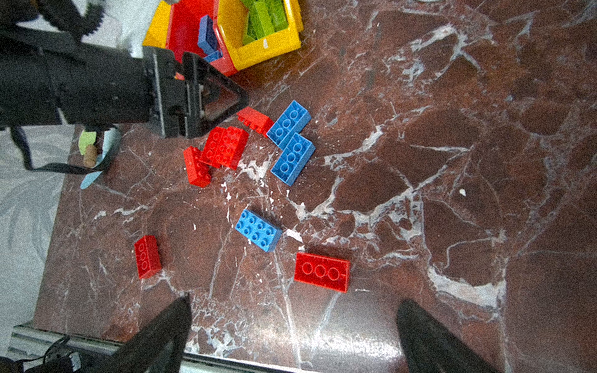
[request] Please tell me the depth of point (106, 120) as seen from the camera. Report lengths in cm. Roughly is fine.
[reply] 17
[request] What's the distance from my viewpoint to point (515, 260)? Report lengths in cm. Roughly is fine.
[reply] 20
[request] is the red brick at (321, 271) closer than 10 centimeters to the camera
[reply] no
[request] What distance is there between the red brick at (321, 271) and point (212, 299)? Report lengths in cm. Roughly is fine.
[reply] 19
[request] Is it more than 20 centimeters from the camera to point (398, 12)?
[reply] yes
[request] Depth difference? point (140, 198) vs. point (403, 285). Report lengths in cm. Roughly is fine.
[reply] 21
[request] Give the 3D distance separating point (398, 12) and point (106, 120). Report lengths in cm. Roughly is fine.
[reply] 38
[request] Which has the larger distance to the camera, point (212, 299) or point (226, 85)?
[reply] point (212, 299)
